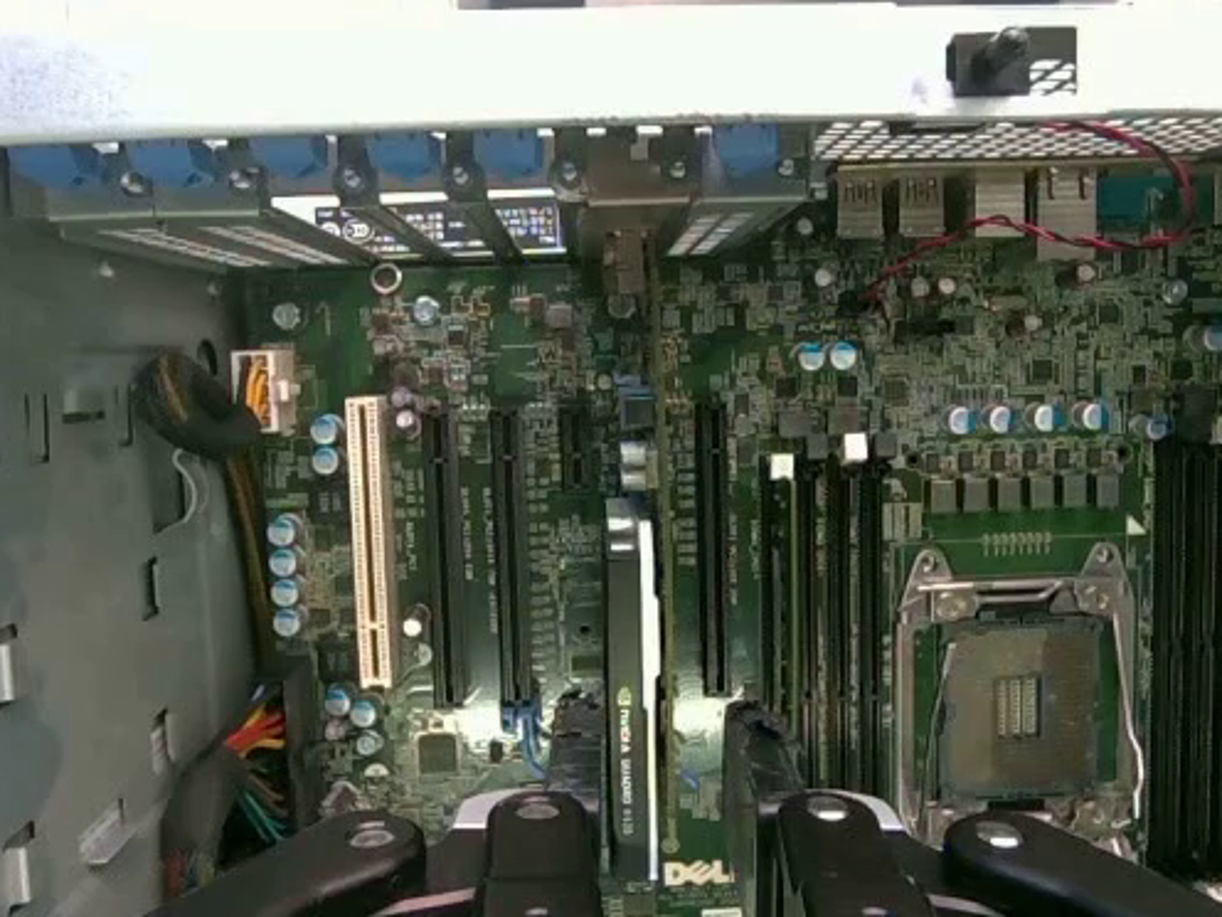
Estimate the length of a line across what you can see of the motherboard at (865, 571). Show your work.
Actual size ≈ 27.3 cm
Endpoints: (317, 666), (1186, 517)
Apparent size = sqrt((1186 - 317)^2 + (666 - 517)^2) = 882 px
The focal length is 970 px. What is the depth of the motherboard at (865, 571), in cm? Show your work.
Depth = focal length * actual size / apparent size = 970 * 27.3 / 882 = 30.0 cm
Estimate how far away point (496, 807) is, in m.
0.106
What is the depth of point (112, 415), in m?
0.220
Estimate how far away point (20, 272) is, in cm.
18.5
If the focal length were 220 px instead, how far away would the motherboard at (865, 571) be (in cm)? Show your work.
Depth = focal length * actual size / apparent size = 220 * 27.3 / 882 = 6.8 cm
